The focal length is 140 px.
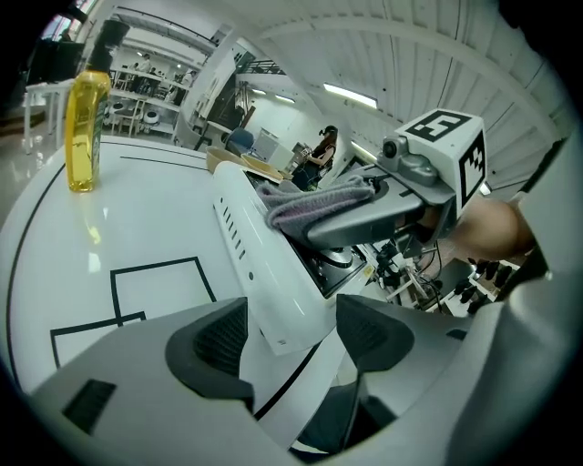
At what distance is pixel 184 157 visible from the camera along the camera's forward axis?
28.5cm

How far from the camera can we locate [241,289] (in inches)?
6.39

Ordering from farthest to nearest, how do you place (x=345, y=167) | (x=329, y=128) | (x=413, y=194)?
1. (x=345, y=167)
2. (x=329, y=128)
3. (x=413, y=194)

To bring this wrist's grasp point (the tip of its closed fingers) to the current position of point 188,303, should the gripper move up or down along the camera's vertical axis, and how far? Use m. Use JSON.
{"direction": "down", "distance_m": 0.020}

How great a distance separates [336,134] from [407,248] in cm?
227.8

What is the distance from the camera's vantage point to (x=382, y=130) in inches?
115.14

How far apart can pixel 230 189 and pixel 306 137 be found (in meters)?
5.456

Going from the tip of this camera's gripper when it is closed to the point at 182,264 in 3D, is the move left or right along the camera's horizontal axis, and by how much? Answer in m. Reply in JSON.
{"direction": "left", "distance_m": 0.138}

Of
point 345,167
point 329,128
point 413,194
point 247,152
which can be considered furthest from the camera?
point 345,167

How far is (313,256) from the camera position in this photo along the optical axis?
162 mm

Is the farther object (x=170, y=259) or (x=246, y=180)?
(x=246, y=180)

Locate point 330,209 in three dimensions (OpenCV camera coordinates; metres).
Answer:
(0.032, -0.019, 0.112)

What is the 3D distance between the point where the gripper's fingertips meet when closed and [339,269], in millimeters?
92

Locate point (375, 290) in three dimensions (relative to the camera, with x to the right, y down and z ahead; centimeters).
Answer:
(192.1, 135.4, 273.1)

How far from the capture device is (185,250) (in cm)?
15.0

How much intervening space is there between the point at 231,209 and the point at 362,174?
0.536 ft

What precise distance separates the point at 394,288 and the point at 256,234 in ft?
14.698

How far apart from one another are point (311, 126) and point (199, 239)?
5.683m

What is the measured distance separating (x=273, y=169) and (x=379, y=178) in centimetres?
50.6

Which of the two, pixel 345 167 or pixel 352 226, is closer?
pixel 352 226

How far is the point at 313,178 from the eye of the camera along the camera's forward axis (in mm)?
2097

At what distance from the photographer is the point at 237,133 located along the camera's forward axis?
1.554 metres

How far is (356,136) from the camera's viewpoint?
4230mm

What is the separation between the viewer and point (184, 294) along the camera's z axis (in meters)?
0.116

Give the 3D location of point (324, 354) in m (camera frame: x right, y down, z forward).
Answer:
(0.047, 0.177, 0.156)

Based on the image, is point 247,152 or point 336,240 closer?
point 336,240

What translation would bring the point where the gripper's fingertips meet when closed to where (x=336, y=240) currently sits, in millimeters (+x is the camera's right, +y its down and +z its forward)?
(30, -46, 5)
